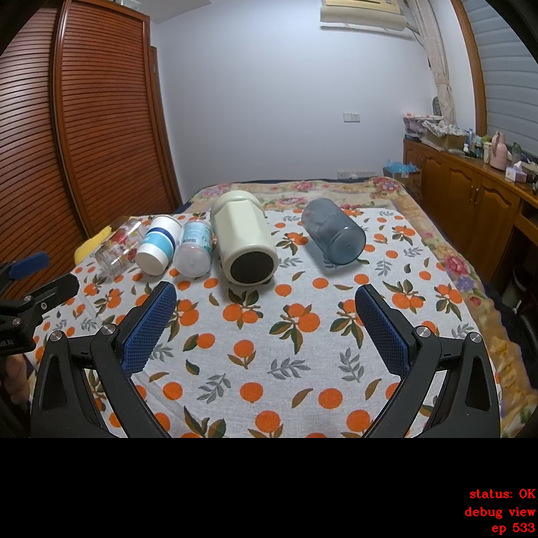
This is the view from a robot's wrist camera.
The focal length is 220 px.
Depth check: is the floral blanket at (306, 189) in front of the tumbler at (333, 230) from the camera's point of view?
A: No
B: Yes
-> A
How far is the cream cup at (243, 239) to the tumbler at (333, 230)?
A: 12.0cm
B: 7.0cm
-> A
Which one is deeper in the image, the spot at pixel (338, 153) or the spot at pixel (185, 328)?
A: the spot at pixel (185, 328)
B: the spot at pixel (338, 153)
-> B
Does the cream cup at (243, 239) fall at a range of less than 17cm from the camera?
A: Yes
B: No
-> B
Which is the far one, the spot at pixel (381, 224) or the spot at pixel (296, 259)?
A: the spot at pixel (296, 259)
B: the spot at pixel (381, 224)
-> B
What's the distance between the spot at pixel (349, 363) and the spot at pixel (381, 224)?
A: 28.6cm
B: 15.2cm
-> A
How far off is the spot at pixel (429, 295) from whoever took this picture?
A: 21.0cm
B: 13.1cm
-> A
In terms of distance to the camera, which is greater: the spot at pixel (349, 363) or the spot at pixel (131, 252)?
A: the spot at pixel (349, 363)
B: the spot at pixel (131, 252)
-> B
